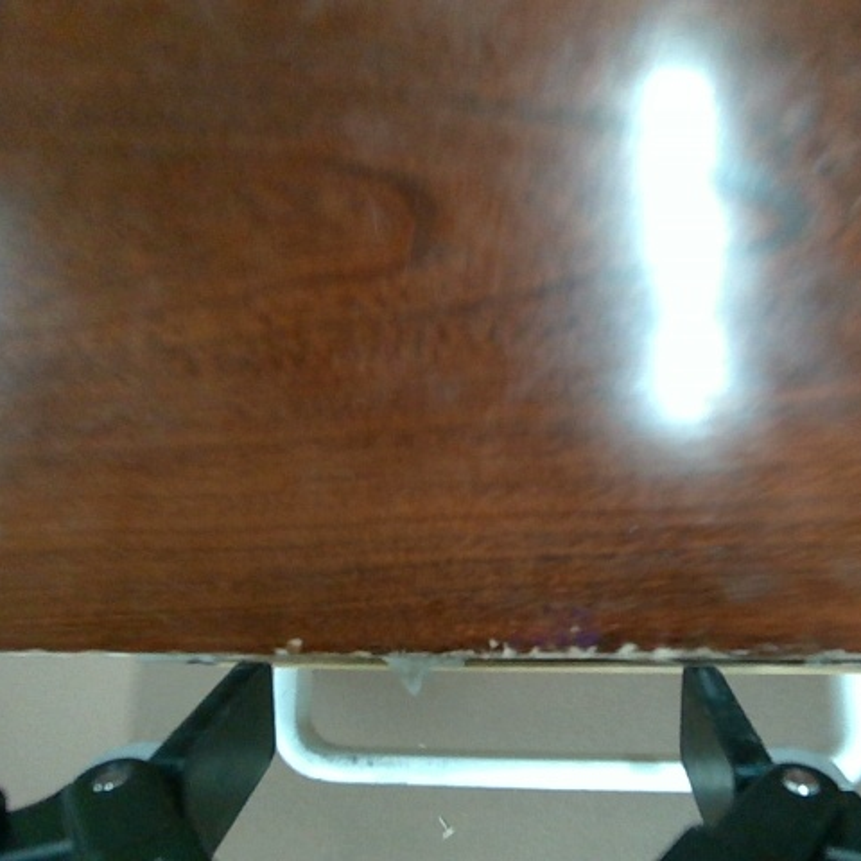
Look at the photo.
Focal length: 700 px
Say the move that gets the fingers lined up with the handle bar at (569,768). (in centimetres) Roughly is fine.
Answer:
2 centimeters to the right, 4 centimeters down
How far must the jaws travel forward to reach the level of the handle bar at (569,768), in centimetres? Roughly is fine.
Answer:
3 centimeters
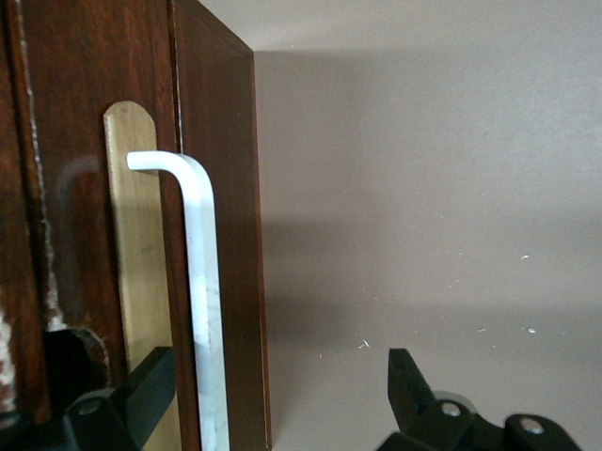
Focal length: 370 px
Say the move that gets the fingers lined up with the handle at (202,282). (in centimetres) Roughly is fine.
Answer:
3 centimeters to the left, 4 centimeters up
